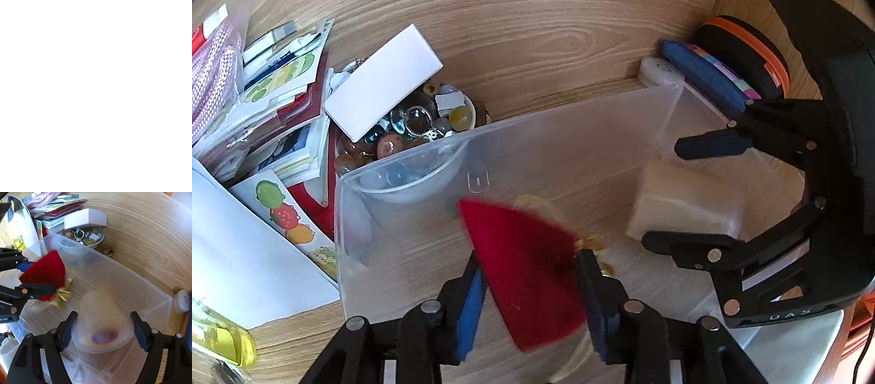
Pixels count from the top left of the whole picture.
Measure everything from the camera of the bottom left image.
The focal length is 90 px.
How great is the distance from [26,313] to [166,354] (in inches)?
12.44

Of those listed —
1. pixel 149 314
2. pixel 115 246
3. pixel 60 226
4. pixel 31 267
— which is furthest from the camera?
pixel 115 246

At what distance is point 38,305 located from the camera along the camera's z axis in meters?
0.155

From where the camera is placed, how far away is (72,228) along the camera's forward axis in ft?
0.562

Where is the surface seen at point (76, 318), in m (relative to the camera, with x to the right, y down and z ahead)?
(-0.022, 0.034, 0.097)

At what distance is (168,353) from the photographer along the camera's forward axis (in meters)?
0.045

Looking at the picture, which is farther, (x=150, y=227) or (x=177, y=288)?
(x=177, y=288)

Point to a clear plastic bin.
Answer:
[119,280]

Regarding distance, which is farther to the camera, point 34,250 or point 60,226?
point 34,250

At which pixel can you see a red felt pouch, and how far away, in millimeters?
(45, 270), 121 millimeters

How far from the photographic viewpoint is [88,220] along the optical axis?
13.3cm

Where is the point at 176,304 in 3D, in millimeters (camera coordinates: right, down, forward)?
(211, 43, 166)

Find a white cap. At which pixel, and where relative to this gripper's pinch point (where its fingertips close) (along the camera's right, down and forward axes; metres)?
(181, 301), offset (0.208, -0.006, 0.027)

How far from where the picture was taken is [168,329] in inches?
5.74

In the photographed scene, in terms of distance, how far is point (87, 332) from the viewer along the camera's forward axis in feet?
0.265

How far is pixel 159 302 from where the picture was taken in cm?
11.6

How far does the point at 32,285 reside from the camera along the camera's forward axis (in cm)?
9.3

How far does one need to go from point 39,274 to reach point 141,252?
0.720ft

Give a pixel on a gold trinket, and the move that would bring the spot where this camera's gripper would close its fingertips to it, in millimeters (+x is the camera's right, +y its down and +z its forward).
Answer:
[62, 295], offset (-66, -28, 10)

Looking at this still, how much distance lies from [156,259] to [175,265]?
0.053m

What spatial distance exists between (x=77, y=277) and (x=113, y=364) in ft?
0.605
